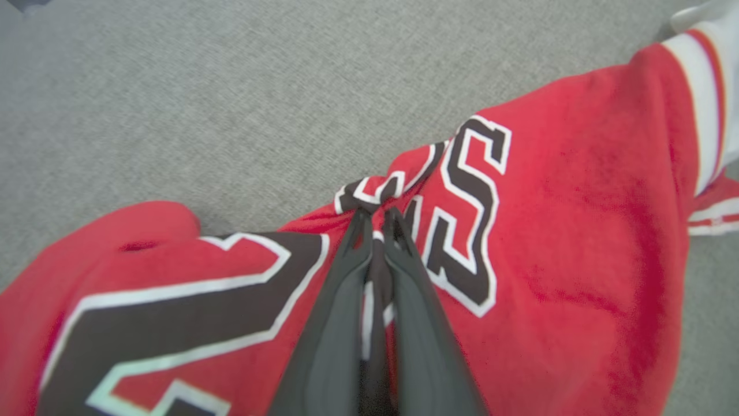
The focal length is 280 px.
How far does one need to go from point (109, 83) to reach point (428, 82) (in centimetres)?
15.4

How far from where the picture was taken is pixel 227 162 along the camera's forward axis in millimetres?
117

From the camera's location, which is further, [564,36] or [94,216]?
[564,36]

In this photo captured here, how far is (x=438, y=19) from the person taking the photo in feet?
0.47

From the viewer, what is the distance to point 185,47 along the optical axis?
13.7 centimetres

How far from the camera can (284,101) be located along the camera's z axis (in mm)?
127

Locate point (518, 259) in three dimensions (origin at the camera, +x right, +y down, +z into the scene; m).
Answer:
(0.057, 0.023, 0.107)

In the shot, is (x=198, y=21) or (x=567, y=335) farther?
(x=198, y=21)

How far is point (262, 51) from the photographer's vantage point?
0.14 meters

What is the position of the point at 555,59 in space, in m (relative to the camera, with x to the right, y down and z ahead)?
(0.095, -0.072, 0.140)

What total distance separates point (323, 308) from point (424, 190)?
0.185 feet

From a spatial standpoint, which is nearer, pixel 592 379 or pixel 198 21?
pixel 592 379

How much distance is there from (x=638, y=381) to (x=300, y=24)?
0.21 m

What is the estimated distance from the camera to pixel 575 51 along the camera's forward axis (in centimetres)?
14.2

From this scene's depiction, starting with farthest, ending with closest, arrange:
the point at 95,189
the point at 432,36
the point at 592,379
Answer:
the point at 432,36 > the point at 95,189 > the point at 592,379

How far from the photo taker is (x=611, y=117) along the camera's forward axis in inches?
4.65

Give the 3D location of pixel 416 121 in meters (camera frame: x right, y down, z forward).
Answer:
(0.021, -0.035, 0.125)

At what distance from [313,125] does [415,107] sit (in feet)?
0.15

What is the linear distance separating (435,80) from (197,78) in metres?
0.11

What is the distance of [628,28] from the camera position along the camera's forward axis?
0.15 meters

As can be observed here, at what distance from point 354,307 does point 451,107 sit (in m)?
0.10

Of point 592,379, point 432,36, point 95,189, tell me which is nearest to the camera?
point 592,379

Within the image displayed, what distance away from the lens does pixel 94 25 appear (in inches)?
5.80
